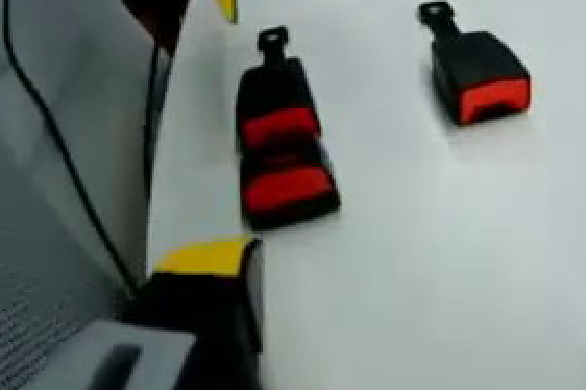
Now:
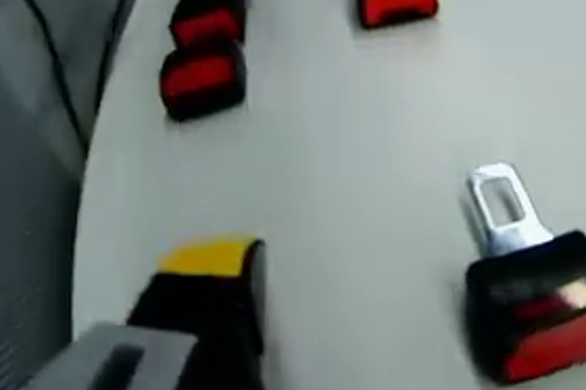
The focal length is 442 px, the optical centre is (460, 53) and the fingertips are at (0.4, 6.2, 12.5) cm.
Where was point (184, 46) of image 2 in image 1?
[255, 146]
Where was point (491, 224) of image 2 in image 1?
out of view
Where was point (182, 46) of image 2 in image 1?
[253, 146]
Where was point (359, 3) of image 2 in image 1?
[447, 96]
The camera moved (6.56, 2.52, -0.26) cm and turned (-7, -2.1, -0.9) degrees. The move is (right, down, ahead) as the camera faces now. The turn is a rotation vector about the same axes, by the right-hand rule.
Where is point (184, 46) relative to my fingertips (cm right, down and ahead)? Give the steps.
Match in image 1: (255, 146)
Lens distortion: too large to triangulate
Estimated depth: about 22.4 cm
Right of the camera: about -16.2 cm
Down from the camera: about -0.4 cm
From the fingertips = (right, down, depth) - fingertips = (-16.2, -0.4, 22.4) - (0.4, 6.2, 12.5) = (-16.6, -6.6, 9.9) cm
Between the fingers? no
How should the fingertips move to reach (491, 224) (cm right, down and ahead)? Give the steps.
Match in image 1: out of view, so can't triangulate
Estimated depth: about 16.7 cm
Right of the camera: about 1.2 cm
Down from the camera: about 6.8 cm
From the fingertips = (right, down, depth) - fingertips = (1.2, 6.8, 16.7) - (0.4, 6.2, 12.5) = (0.8, 0.6, 4.2) cm
Between the fingers? no
